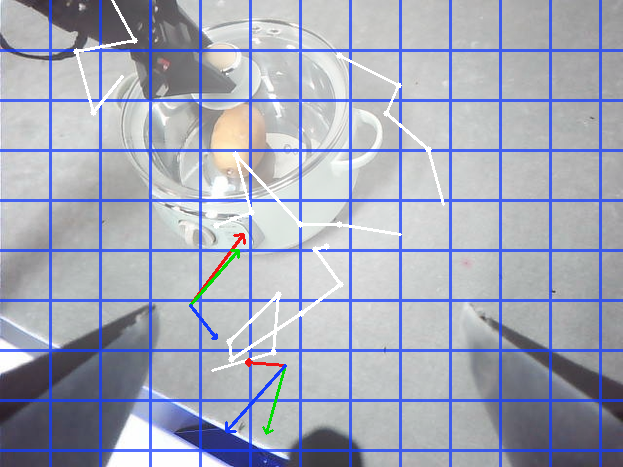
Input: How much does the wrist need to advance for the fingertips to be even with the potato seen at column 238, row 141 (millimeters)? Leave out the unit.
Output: 353
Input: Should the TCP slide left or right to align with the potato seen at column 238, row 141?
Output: left
